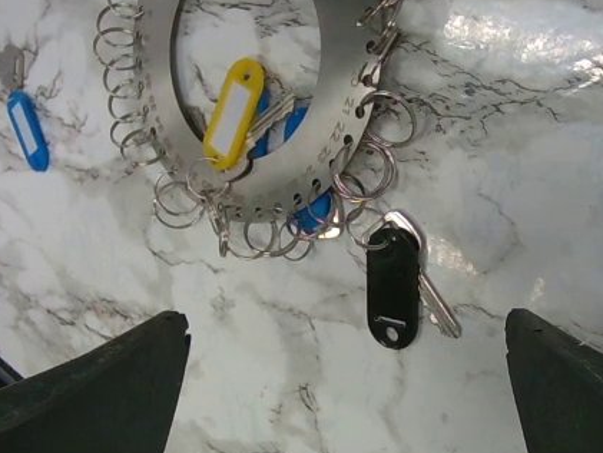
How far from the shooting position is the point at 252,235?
259mm

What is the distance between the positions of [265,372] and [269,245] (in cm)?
6.2

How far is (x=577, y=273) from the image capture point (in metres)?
0.173

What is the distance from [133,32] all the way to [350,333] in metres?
0.179

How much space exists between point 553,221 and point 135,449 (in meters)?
0.138

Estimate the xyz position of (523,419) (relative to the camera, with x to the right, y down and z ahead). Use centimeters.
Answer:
(5.2, 4.5, 12.5)

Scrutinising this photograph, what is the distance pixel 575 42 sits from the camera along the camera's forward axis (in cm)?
16.5

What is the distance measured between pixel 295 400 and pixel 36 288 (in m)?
0.214

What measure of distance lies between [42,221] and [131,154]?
10.1 cm

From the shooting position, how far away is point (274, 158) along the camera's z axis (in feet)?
0.770

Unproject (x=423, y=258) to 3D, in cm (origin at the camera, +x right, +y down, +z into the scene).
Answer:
(4.6, 1.2, 20.7)

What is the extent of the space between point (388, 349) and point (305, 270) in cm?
4.9

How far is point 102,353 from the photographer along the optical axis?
115 millimetres

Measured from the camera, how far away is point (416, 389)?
217mm

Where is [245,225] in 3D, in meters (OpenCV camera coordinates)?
(-0.025, 0.000, 0.260)

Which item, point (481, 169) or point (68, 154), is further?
point (68, 154)

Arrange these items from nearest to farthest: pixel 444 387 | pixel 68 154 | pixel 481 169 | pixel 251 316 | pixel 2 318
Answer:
pixel 481 169
pixel 444 387
pixel 251 316
pixel 68 154
pixel 2 318

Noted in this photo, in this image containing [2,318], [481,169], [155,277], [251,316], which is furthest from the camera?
[2,318]

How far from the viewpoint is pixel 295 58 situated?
0.230 m

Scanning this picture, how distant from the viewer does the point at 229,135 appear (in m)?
0.242

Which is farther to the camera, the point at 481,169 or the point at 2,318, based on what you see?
the point at 2,318

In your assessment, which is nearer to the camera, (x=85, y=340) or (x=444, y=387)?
(x=444, y=387)

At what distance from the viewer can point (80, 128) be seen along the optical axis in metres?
0.326
